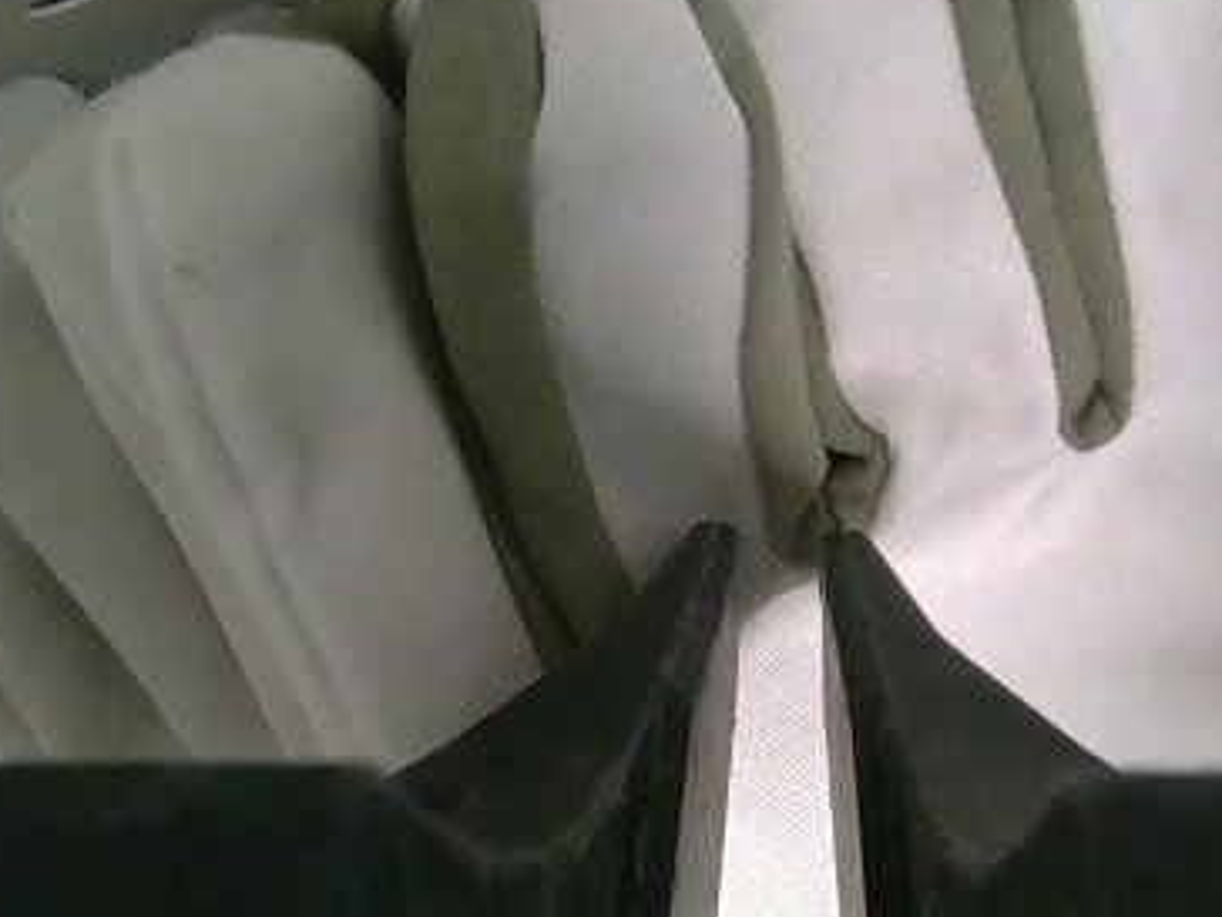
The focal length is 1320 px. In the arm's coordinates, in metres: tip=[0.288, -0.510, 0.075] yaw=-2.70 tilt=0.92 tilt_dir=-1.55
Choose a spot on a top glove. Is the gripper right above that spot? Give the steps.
Top glove: pixel (1079, 347)
Where the gripper would land: (776, 556)
Error right in the picture ≈ 0.033 m
Error up in the picture ≈ 0.024 m
Picture right, in the arm's axes = (cos(yaw), sin(yaw)) = (cos(-2.70), sin(-2.70)) = (-0.904, -0.427)
Picture up, in the arm's axes = (-sin(yaw), cos(yaw)) = (0.427, -0.904)
Move = error right × picture right + error up × picture up = 0.033 × (-0.904, -0.427) + 0.024 × (0.427, -0.904) = (-0.020, -0.036) m
Target = tip + move = (0.288, -0.510) + (-0.020, -0.036) = (0.268, -0.546) m
Distance to move = √((-0.020)² + (-0.036)²) = 0.041 m
Lined up (within 0.02 m)? 0.041 ≥ 0.02, so no
